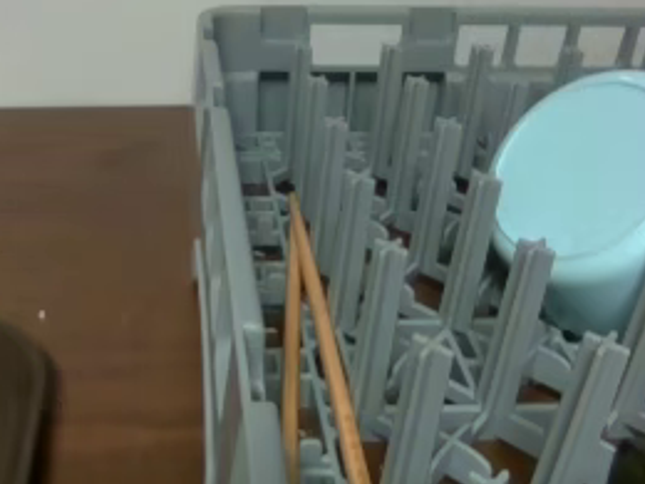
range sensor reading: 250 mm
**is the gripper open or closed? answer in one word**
unclear

**which is nearer, the point at (447, 309) or the point at (60, 145)**
The point at (447, 309)

**Estimate the distance that separates the chopsticks @ (341, 403) and the point at (447, 309). Answer in m.**
0.08 m

**the depth at the chopsticks @ (341, 403) in m?**
0.32 m

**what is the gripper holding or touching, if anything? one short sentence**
the gripper can't be clearly seen, so i can't tell if it's holding or touching anything.

**Work out how far the light-blue cup @ (641, 202) is from the camera's viewpoint. Answer in m.**
0.33 m

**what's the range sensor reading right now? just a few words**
250 mm

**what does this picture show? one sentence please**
a grey plastic dish rack on a dark brown wooden surface, with a pair of wooden chopsticks and a light-blue cup in it.

